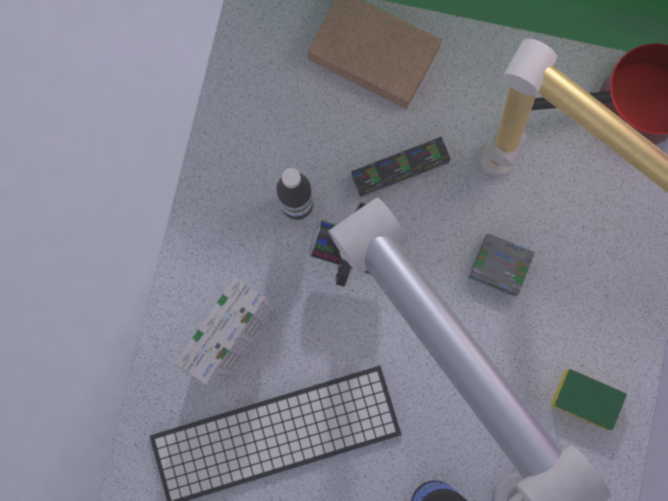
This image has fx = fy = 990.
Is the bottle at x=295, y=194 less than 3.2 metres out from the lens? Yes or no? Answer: Yes
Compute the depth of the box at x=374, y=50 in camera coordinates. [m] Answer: 1.83 metres
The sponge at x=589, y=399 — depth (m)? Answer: 1.74 metres
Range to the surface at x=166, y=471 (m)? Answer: 1.75 metres
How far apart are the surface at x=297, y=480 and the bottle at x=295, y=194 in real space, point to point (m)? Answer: 0.52 metres
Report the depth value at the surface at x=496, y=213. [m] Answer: 1.83 metres
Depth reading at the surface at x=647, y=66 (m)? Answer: 1.87 metres
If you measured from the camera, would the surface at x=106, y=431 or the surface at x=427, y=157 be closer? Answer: The surface at x=427, y=157
